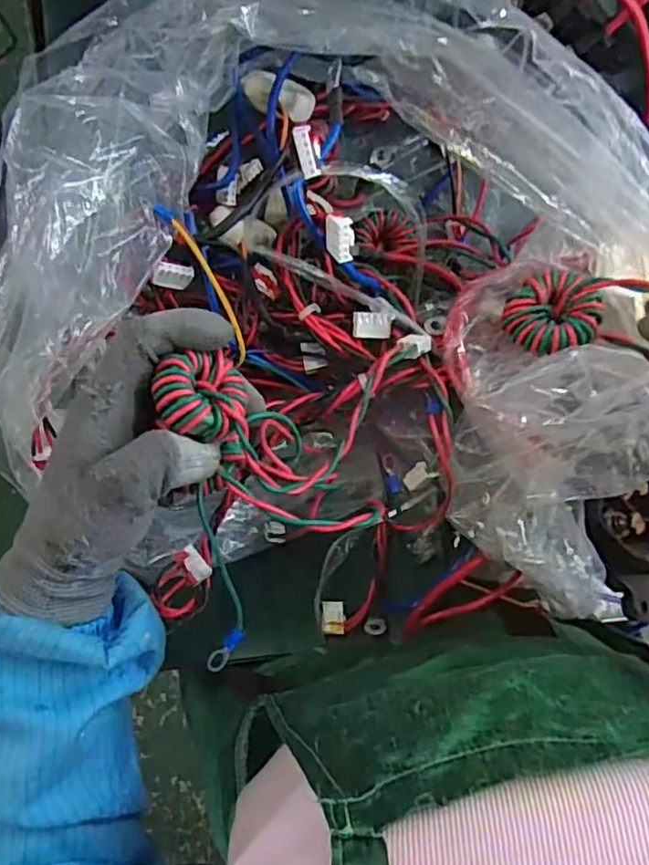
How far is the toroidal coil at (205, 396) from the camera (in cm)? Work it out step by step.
Opposite edges: (151, 396), (248, 397)
Actual size ~ 4.2 cm
Size in the image = sqrt((248 - 151)**2 + (397 - 396)**2) = 97 px
Focal length ~ 620 px
Distance from the camera = focal length * actual size / size in the image = 620 * 4.2 / 97 = 26.8 cm
